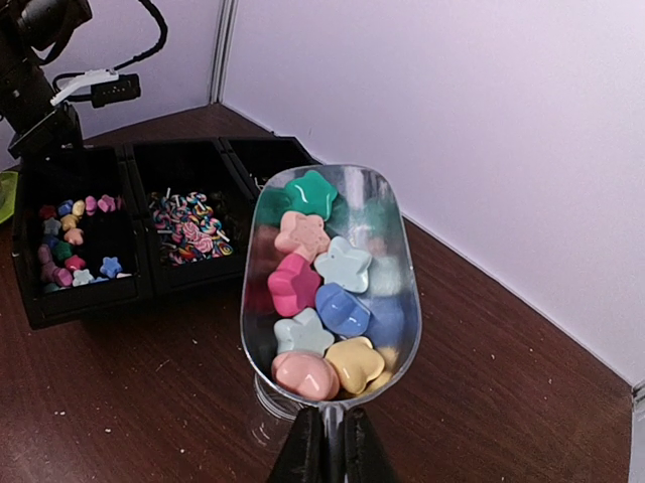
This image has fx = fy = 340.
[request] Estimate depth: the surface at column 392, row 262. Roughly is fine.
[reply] 121 millimeters.
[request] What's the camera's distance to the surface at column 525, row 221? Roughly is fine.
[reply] 493 millimeters.
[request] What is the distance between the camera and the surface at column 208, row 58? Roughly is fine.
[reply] 731 millimeters.
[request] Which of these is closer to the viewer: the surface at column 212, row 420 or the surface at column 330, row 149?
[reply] The surface at column 212, row 420.
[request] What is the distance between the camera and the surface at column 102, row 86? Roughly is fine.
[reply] 260 millimeters.
